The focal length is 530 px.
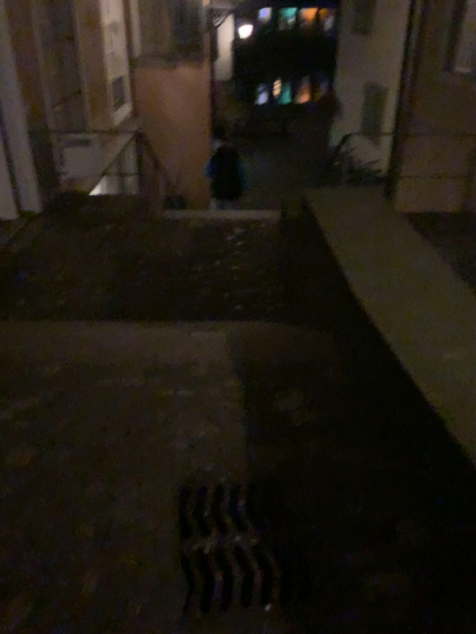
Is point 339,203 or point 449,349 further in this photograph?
point 339,203

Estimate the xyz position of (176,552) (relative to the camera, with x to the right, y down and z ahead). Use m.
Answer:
(-0.18, 0.72, 1.56)

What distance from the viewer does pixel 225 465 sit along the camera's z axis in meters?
1.87

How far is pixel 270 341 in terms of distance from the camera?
8.36 ft

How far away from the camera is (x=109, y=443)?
1923 mm

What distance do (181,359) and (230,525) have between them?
2.95ft

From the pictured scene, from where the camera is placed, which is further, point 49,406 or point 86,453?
point 49,406

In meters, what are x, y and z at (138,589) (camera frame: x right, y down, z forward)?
(-0.27, 0.77, 1.45)

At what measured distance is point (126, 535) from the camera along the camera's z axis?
1592 mm

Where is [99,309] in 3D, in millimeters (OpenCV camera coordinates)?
(-1063, -4, 4074)

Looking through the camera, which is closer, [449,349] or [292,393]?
[449,349]

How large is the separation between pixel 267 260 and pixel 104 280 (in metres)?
1.49

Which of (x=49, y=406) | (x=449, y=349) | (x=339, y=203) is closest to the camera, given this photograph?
(x=449, y=349)

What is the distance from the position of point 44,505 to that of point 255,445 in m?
0.74

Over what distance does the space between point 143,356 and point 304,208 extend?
1.38 m

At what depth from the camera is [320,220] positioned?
292 cm

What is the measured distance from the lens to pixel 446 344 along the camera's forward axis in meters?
1.88

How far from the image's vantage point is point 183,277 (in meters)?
4.59

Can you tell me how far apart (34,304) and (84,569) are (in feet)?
9.65

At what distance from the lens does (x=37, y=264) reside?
4.82 m

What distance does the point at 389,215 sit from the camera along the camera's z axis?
3.07m

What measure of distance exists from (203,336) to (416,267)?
106 centimetres

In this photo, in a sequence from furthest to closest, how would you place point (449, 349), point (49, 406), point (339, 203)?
point (339, 203)
point (49, 406)
point (449, 349)
